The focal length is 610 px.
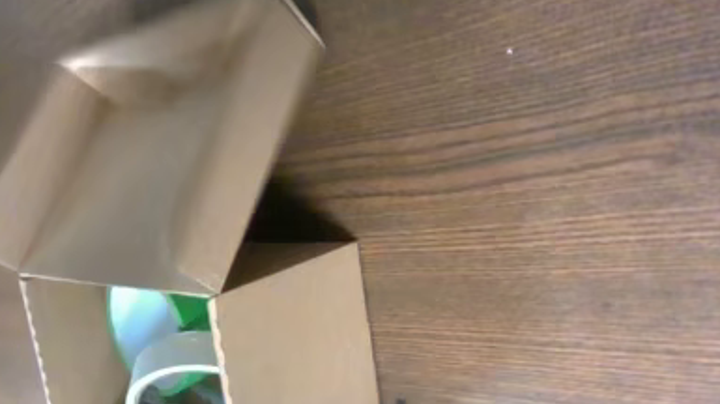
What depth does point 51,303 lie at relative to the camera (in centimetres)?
38.3

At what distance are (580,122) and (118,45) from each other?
10.47 inches

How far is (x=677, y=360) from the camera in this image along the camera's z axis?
0.240 m

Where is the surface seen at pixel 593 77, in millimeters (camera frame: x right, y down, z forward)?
(88, -47, 239)

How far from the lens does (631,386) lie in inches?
9.94

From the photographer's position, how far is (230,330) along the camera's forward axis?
0.249 metres

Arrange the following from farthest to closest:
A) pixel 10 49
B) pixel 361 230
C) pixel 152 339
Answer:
pixel 10 49 → pixel 152 339 → pixel 361 230

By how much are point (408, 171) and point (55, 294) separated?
0.254 meters

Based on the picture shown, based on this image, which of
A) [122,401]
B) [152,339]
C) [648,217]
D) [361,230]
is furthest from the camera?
[122,401]

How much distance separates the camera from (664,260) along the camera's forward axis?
9.31 inches

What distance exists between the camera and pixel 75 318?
0.395 m

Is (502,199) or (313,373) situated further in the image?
(313,373)

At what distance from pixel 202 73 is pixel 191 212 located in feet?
0.391

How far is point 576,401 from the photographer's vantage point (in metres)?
0.267

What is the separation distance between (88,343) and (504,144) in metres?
0.308

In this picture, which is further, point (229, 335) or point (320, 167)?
point (320, 167)

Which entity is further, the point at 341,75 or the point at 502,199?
the point at 341,75

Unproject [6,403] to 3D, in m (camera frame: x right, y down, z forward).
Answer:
(-0.431, 0.245, 0.696)

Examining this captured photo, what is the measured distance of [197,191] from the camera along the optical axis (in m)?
0.254

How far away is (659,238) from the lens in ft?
0.775

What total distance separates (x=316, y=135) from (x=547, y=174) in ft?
0.405

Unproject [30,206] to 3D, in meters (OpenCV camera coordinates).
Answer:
(-0.207, 0.003, 0.364)
